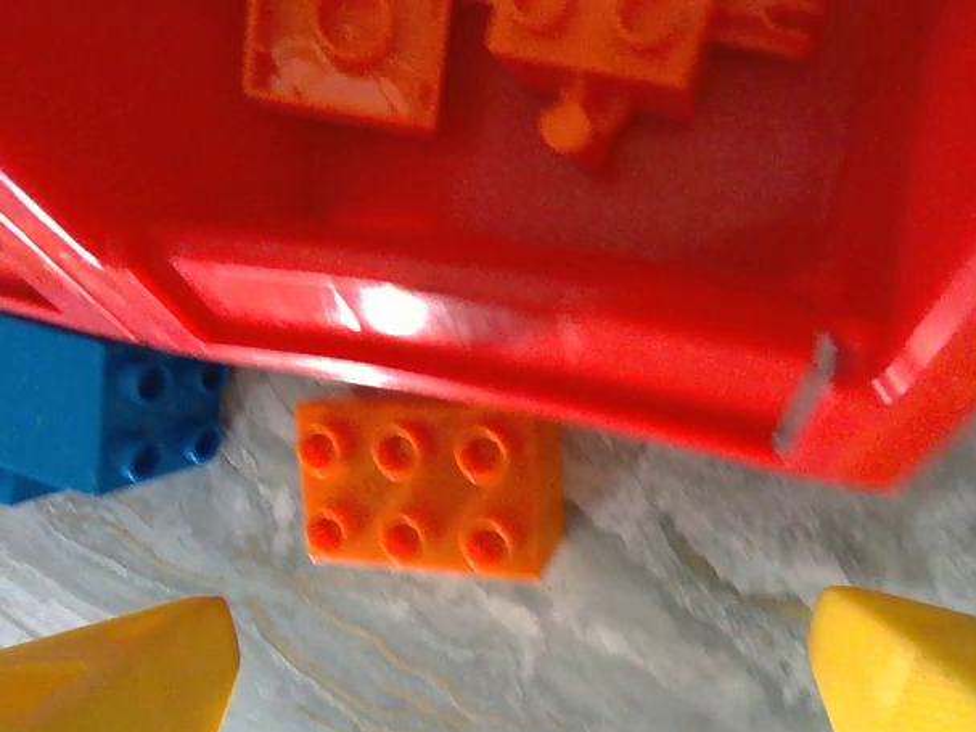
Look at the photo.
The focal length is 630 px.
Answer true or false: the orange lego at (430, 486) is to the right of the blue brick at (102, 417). true
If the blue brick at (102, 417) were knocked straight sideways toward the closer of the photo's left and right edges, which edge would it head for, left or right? left
